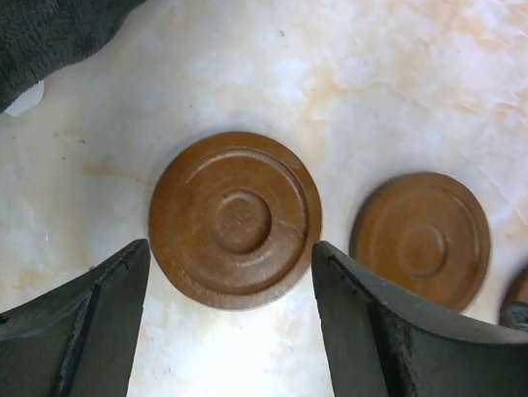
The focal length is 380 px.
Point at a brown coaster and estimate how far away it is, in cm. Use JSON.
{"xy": [235, 208], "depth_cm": 23.7}
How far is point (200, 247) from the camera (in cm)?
23.0
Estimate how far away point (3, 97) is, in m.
0.142
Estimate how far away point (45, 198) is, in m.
0.218
